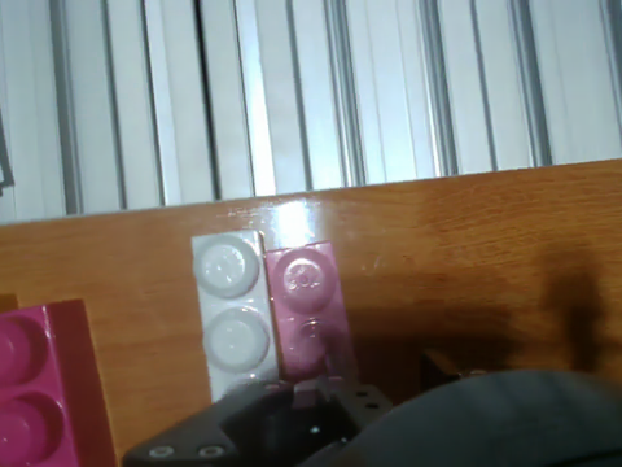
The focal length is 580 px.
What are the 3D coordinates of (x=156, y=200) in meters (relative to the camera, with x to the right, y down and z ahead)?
(-0.076, -0.016, 0.284)

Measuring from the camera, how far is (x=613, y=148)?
289 mm

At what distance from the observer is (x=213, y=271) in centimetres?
24.2

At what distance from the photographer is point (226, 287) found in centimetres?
24.3

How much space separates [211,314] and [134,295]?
0.05m

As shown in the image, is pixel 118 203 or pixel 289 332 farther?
pixel 118 203

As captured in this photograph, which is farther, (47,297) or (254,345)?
(47,297)

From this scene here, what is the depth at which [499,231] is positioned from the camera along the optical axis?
0.28 m

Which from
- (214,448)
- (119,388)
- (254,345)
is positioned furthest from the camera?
(119,388)

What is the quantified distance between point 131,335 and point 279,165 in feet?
0.35

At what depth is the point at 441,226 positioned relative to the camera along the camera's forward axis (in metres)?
0.28

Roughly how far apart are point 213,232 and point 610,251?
0.19 m

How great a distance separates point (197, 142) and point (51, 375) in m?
0.12

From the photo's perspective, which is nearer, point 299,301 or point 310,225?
point 299,301

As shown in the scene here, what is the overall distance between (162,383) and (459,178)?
0.17 m

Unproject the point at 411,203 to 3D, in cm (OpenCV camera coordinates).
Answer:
(4.8, -1.5, 28.3)

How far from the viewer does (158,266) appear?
10.95 inches

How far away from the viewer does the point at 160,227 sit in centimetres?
28.0

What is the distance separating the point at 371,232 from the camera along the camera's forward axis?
281 mm

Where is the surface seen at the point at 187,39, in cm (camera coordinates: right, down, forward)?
(-6.2, -9.6, 29.0)

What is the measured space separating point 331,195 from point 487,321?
0.09m

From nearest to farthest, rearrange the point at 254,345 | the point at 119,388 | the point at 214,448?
the point at 214,448, the point at 254,345, the point at 119,388

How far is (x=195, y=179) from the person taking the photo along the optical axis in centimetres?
28.5
